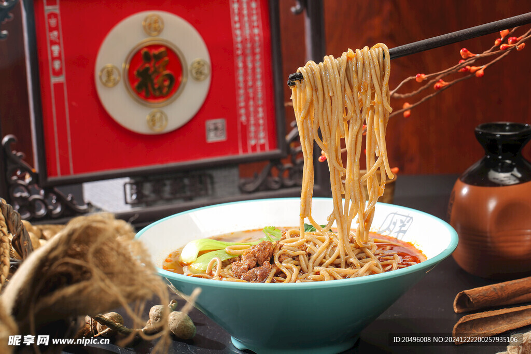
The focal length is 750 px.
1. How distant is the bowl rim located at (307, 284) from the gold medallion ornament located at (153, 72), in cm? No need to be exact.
About 44 centimetres.
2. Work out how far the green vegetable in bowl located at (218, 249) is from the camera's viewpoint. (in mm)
The green vegetable in bowl located at (218, 249) sits about 568 millimetres away.
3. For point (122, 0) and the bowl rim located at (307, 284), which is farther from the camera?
It would be point (122, 0).
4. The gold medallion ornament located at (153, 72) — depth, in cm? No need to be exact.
It's roughly 82 centimetres from the lens.
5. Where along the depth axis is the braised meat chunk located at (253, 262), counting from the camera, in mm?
That's 530 millimetres.
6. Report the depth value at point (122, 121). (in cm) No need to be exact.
81 centimetres.
